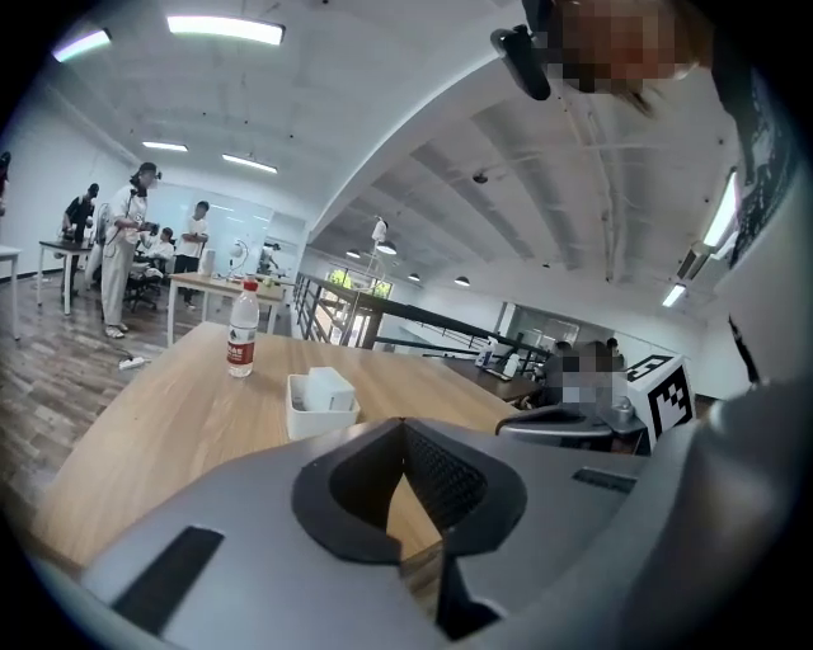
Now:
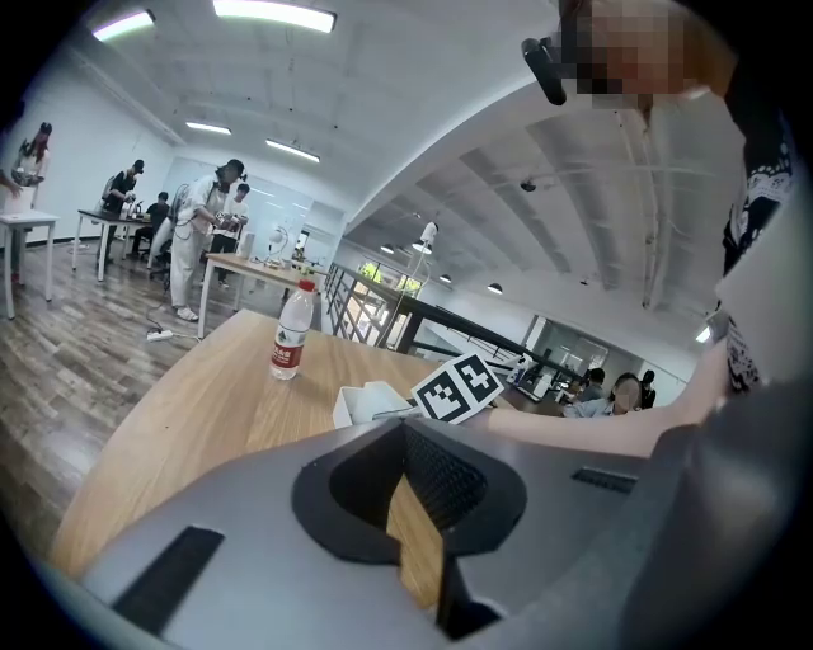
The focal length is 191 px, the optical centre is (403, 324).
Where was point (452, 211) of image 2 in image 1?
[413, 210]
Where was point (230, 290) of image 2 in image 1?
[197, 311]
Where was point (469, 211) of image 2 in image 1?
[429, 208]
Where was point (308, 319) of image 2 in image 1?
[255, 318]
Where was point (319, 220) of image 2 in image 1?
[281, 231]
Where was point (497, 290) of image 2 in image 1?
[464, 282]
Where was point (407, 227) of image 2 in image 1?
[370, 230]
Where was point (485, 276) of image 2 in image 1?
[452, 270]
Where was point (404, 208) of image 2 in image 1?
[366, 212]
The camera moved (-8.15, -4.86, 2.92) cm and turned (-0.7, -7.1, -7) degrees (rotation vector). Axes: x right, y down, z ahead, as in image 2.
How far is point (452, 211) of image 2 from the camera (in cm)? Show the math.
Same point in image 1: (413, 210)
Lens distortion: too large to triangulate
Depth by eye ≈ 403.7 cm
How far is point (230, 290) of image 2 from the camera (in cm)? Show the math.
Same point in image 1: (197, 311)
Lens distortion: too large to triangulate
Depth by eye ≈ 241.4 cm
